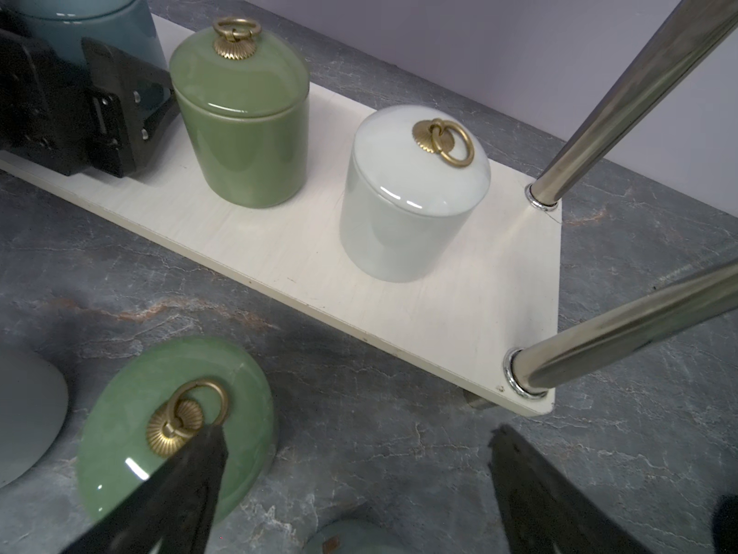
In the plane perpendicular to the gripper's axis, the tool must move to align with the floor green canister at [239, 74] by 6.1 cm left and 10.1 cm up.
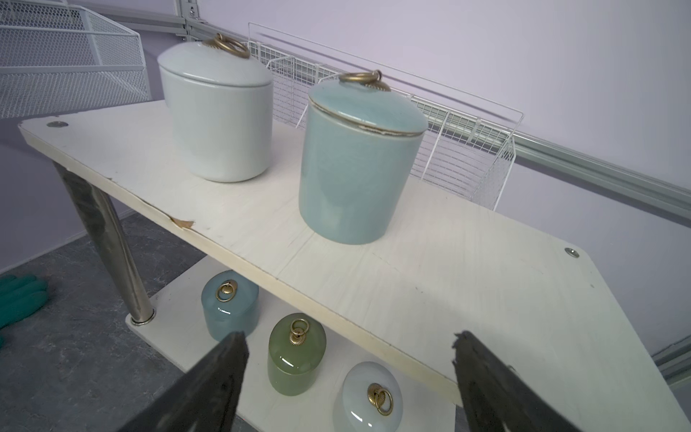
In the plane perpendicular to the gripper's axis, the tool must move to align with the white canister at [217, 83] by 8.6 cm left and 8.7 cm up.
